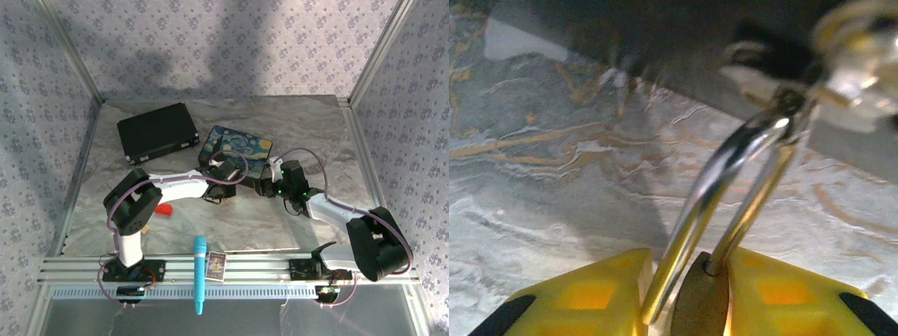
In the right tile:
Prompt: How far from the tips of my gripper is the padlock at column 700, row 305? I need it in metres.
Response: 0.013 metres

